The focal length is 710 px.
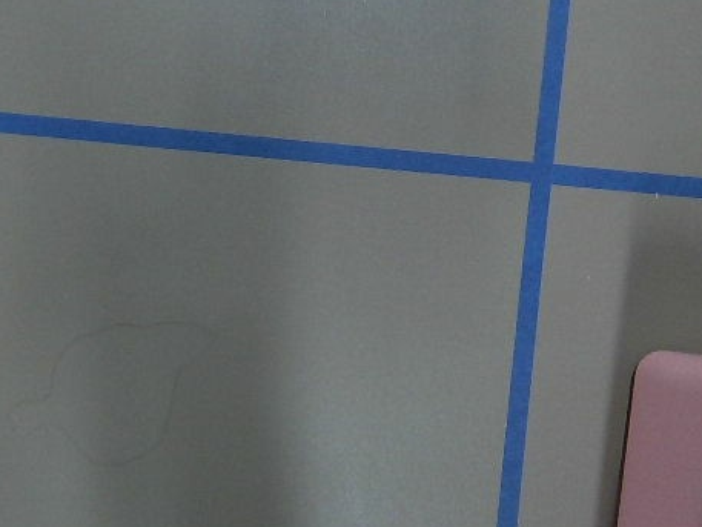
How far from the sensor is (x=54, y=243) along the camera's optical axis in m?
0.345

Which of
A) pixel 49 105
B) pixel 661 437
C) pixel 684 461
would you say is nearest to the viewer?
pixel 684 461

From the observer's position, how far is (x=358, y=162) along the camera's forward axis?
0.345 metres

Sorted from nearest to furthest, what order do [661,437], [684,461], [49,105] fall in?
[684,461] < [661,437] < [49,105]

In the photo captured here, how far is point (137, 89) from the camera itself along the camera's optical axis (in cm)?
34.2

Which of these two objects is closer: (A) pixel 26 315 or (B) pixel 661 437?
(B) pixel 661 437

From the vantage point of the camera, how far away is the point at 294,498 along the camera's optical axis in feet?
1.154

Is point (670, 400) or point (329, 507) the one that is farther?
point (329, 507)

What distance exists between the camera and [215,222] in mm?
346

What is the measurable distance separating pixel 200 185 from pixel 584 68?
0.641 ft

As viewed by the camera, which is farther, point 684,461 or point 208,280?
point 208,280

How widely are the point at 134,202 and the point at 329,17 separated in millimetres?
131

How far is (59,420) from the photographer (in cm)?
34.8

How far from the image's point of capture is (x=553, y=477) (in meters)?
0.353

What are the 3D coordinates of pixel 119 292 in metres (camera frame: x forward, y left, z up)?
(0.346, 0.114, -0.014)

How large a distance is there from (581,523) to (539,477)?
0.030 m

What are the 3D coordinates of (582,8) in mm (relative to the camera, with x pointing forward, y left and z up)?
(344, -113, 124)

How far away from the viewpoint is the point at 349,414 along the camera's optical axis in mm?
351

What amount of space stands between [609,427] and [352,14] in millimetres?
237

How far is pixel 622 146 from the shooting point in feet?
1.139

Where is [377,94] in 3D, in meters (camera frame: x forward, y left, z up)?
(0.344, -0.013, 0.083)

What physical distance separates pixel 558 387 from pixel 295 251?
0.474ft

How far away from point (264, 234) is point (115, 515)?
0.156 metres
